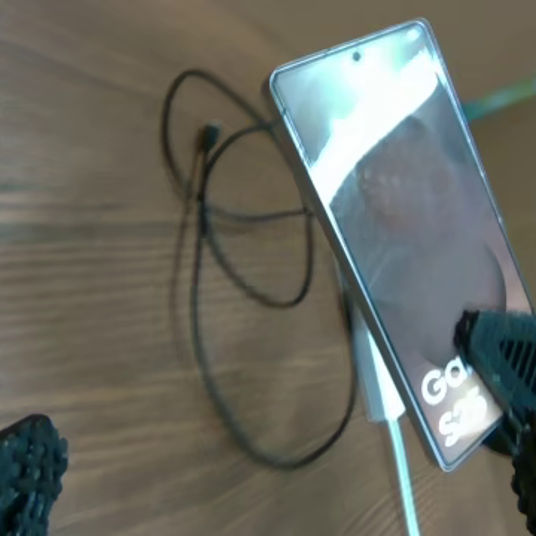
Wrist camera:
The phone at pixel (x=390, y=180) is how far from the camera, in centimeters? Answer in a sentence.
In camera coordinates, the phone at pixel (x=390, y=180) has a depth of 18.4cm.
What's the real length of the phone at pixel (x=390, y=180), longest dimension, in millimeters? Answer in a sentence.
In the real world, the longest dimension of the phone at pixel (x=390, y=180) is about 164mm.
